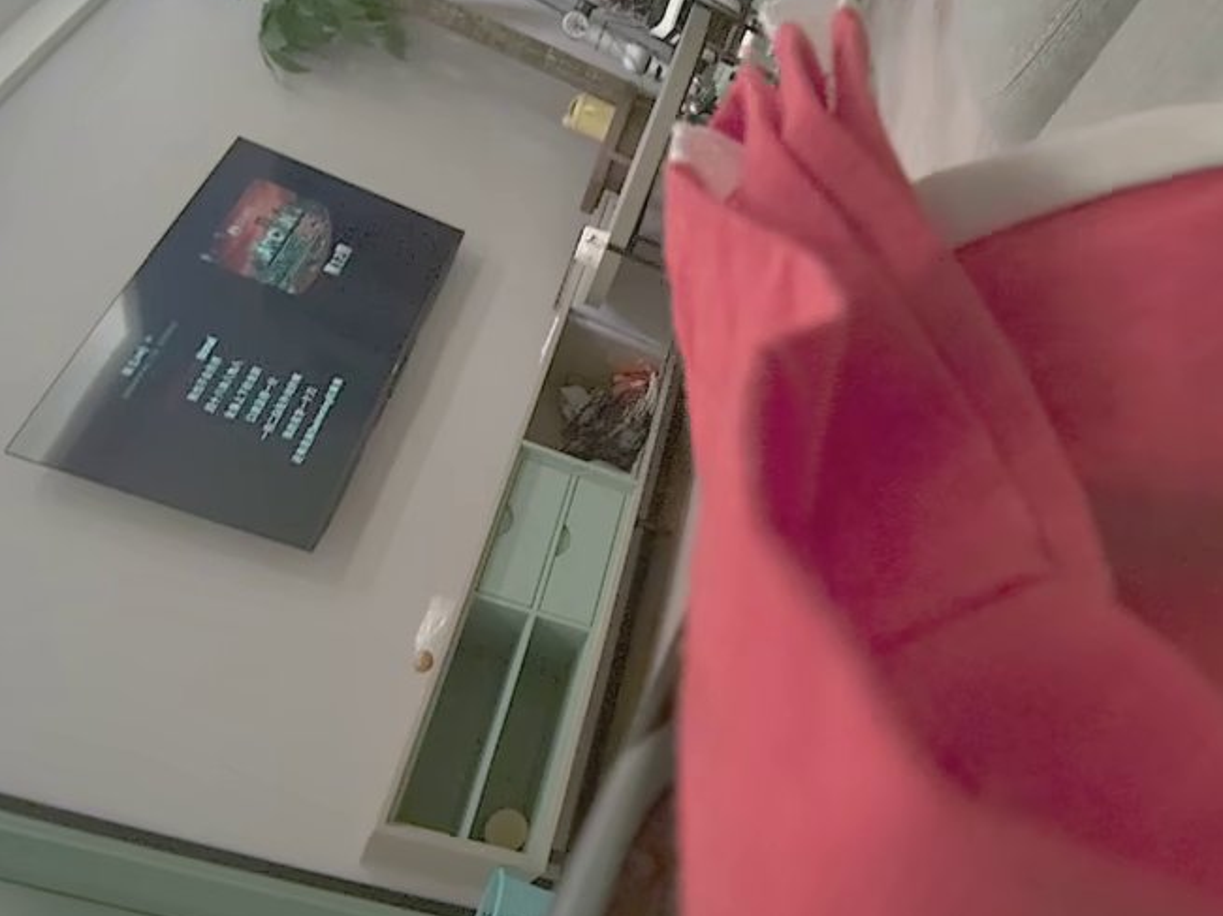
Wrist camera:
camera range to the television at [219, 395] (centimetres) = 250
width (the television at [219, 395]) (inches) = 30
